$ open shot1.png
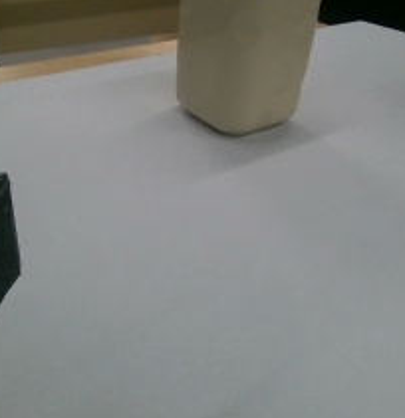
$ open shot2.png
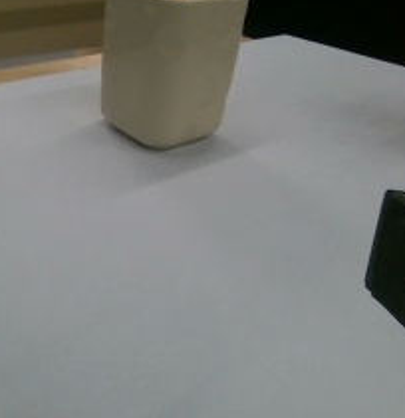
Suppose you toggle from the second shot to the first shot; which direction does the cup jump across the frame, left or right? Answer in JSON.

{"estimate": "right"}

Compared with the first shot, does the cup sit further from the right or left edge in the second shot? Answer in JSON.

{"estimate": "right"}

